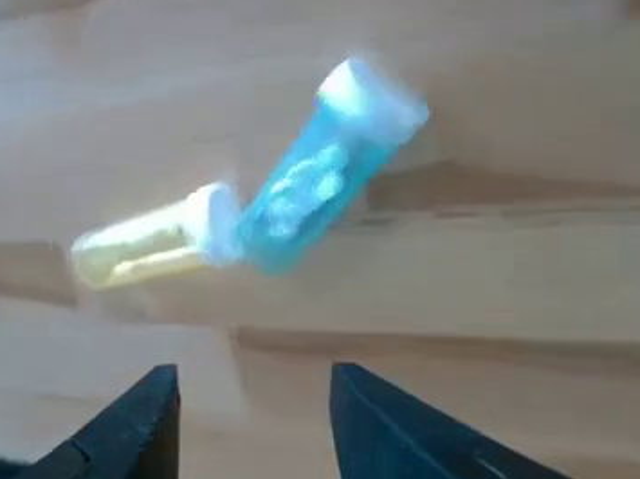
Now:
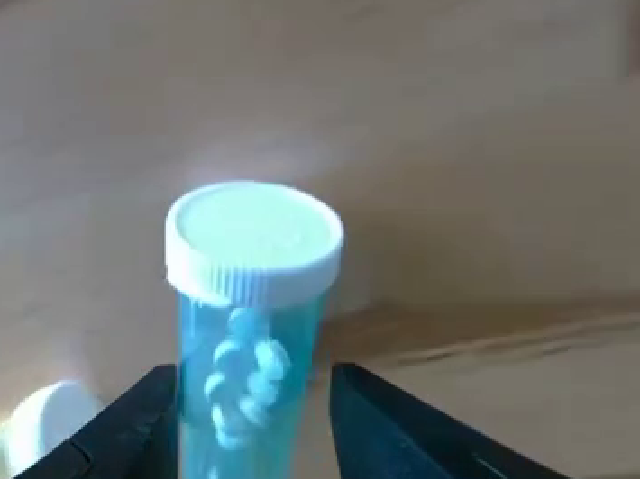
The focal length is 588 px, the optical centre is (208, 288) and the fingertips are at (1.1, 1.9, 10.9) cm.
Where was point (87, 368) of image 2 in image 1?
[236, 176]
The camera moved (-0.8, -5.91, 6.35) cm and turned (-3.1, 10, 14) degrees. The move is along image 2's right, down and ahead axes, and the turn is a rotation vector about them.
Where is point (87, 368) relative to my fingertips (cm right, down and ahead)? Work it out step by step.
Match in image 1: (236, 176)
Lens distortion: small
Without the rotation = (236, 176) rotated by (3.1, -10, -14) degrees = (101, 151)
Parallax in y = 151 − 368 = -217 px
Pixels from centre = 151 − 288 = -137 px
Depth = (focal length × move down − pixels from centre × move ahead) / parallax = (588 × (-5.91) − (-137) × 6.35) / (-217) = (-3475.08 − (-869.95)) / (-217) = -2605.13 / (-217) = 12.0 cm
Right of the camera = (x − centre x) × depth / focal length = (87 − 208) × 12.0 / 588 = -2.5 cm
Down from the camera = (y − centre y) × depth / focal length = (368 − 288) × 12.0 / 588 = 1.6 cm
Offset = (right, down, depth) − fingertips = (-2.5, 1.6, 12.0) − (1.1, 1.9, 10.9) = (-3.6, -0.3, 1.1) cm
Would the fingertips close on that exact spot? maybe
